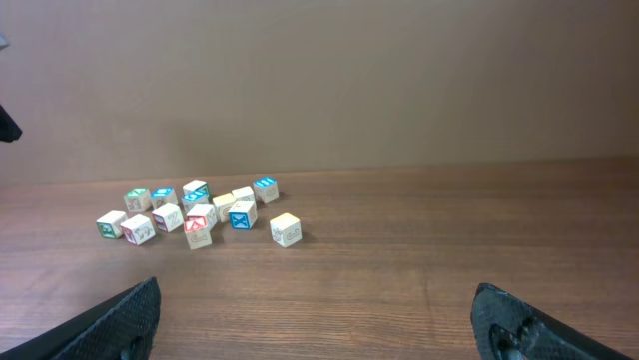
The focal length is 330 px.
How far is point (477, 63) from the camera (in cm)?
52.5
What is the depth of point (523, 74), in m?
0.526
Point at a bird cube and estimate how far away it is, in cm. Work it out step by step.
Location: (138, 230)
Edge pixels: (131, 217), (145, 241)
Apparent size = √((145 - 131)² + (241 - 217)²) = 28 px
Real size ≈ 4.0 cm
Distance = focal length · real size / apparent size = 330 · 4.0 / 28 = 47.1 cm
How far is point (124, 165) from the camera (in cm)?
68.0
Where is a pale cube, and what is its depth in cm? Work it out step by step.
Location: (138, 196)
Edge pixels: (125, 200), (150, 200)
Apparent size = 150 - 125 = 25 px
Real size ≈ 4.0 cm
Distance = focal length · real size / apparent size = 330 · 4.0 / 25 = 52.8 cm
